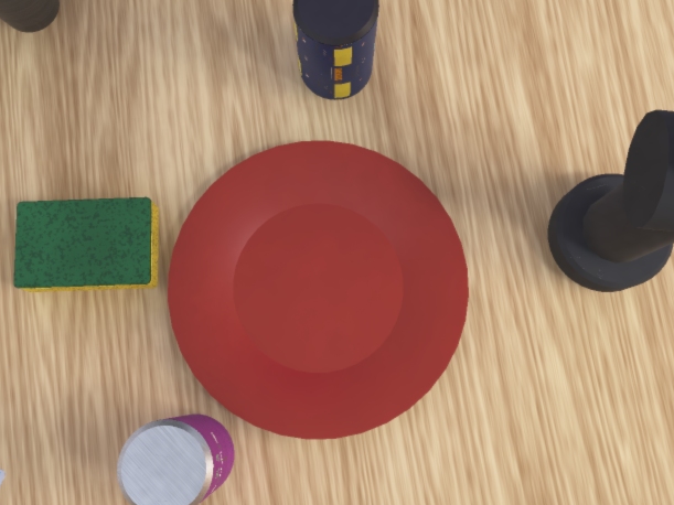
1. Report the depth value at pixel 83,8. Report lengths in centimeters.
72.0 cm.
2. For pixel 132,444 and pixel 124,428, which is farther from the camera?
Pixel 124,428.
3. Does the can at 335,30 lie beyond 80 cm of the camera?
No.
4. What's the camera depth reading for pixel 460,281, in centimeters?
66.1 cm.
